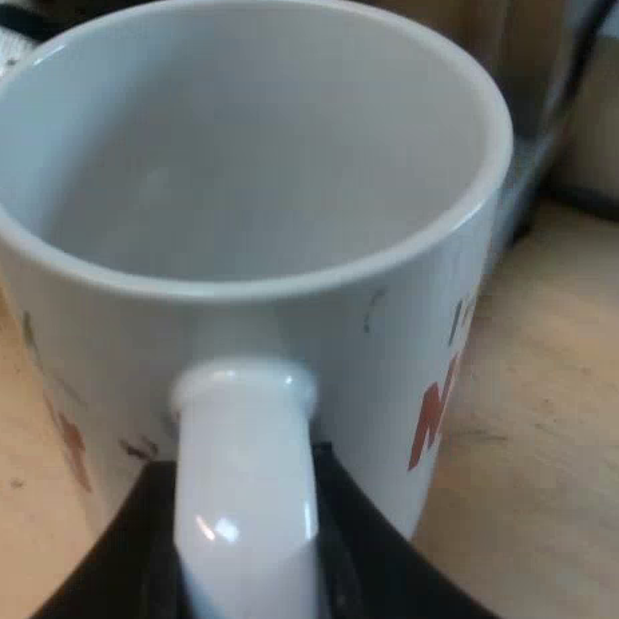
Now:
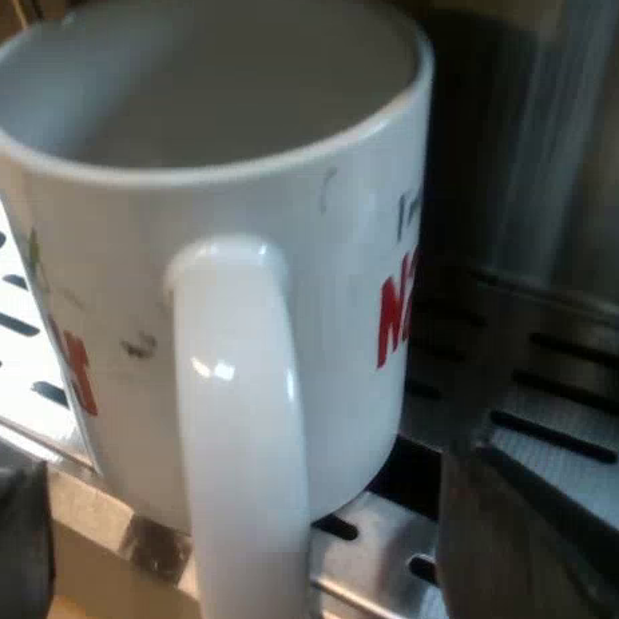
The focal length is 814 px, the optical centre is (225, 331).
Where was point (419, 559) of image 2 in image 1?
hidden
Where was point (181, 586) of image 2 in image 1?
hidden
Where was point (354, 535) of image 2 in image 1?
hidden
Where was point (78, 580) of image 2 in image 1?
out of view
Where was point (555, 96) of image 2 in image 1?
out of view
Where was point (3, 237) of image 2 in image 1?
out of view
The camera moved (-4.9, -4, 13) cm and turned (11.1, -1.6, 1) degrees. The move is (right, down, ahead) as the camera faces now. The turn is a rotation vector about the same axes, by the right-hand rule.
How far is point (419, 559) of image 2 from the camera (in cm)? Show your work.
Match in image 1: hidden, so can't triangulate
Depth by eye ≈ 17.7 cm
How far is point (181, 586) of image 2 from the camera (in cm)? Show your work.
Match in image 1: hidden, so can't triangulate
Depth by eye ≈ 18.5 cm
